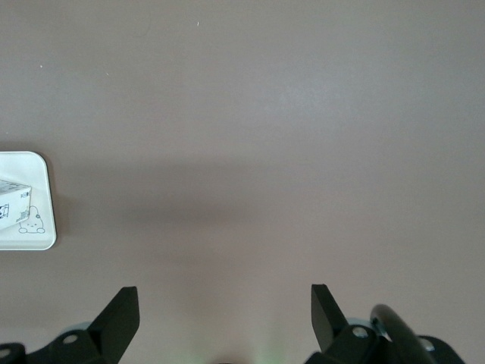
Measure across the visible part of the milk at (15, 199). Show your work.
True span ≈ 8.5 cm
Edges: (15, 183), (15, 224)
Span in the image = 224 - 183 = 41 px
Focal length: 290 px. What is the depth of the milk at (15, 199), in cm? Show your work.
Distance = focal length * true span / span in the image = 290 * 8.5 / 41 = 60.1 cm
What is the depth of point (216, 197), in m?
0.617
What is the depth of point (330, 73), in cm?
55.8
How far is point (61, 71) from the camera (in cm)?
58.2
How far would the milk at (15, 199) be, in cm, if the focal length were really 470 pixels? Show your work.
Distance = focal length * true span / span in the image = 470 * 8.5 / 41 = 97.4 cm
